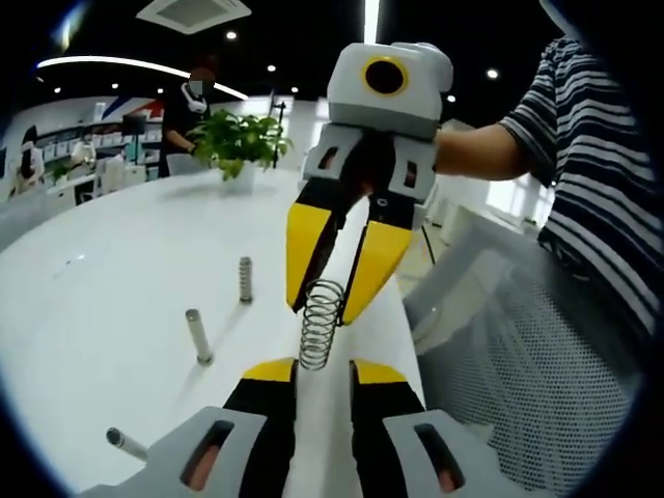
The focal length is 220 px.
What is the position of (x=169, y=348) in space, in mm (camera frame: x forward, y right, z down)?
(155, -153, 87)

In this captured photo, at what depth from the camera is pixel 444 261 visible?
0.900 ft

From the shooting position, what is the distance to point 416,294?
0.993 feet

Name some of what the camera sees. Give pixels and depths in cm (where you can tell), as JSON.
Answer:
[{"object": "potted plant", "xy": [242, 141], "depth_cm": 66.5}, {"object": "square air vent", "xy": [191, 11]}]

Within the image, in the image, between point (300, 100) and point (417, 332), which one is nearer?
point (417, 332)

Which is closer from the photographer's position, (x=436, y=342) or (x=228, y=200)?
(x=436, y=342)

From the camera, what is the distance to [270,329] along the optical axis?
0.215 metres

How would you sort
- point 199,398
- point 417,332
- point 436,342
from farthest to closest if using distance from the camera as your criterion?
point 417,332
point 436,342
point 199,398

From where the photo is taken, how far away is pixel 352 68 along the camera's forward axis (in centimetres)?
9.9

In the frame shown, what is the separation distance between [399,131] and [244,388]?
0.173 meters

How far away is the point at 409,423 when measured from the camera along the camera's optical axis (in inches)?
2.02

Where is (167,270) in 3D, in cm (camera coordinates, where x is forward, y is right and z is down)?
(26.1, -24.1, 1.9)

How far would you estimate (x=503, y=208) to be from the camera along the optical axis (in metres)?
2.802

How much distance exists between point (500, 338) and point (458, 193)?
157.88 inches

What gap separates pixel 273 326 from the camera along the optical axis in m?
0.220

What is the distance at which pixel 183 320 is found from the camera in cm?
19.2

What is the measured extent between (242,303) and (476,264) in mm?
296

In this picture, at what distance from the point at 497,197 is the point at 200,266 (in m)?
4.129
